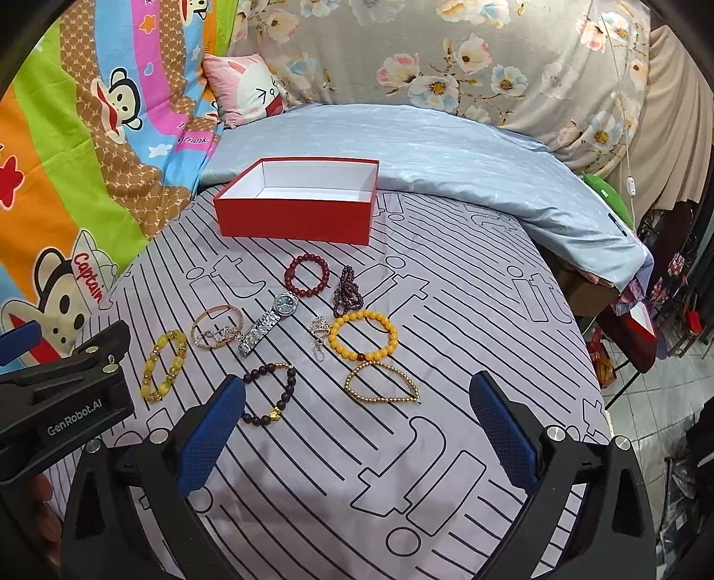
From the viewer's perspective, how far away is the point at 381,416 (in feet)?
0.712

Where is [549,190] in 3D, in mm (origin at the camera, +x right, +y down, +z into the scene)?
(524, -302, 584)

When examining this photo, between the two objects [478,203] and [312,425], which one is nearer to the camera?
[312,425]

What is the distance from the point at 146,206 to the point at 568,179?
1.303 m

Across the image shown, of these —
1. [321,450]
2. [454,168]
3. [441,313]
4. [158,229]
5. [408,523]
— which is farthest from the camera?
[454,168]

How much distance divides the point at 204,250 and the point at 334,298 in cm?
22.1

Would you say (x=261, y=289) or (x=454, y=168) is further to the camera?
(x=454, y=168)

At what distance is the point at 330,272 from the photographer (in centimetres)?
33.6

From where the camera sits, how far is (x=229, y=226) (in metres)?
0.373

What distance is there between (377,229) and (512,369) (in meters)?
0.272

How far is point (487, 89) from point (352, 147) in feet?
2.710

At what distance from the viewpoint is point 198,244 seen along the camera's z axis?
1.210 feet

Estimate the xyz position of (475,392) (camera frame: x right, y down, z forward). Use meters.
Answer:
(0.050, 0.039, 0.106)

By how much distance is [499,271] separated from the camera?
1.152 feet

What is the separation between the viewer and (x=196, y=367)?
0.237 metres

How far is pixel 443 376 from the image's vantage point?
24.4cm

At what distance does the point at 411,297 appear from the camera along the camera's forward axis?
0.313 metres

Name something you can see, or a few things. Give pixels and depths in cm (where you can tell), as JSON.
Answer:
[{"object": "thin gold bead bracelet", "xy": [382, 383]}, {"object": "dark red bead bracelet", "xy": [307, 275]}, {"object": "red box", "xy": [295, 221], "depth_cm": 35.9}, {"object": "pale blue blanket", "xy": [446, 152], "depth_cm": 64.5}, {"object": "silver watch", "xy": [268, 324], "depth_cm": 27.8}, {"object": "purple bead strand", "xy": [347, 292]}]
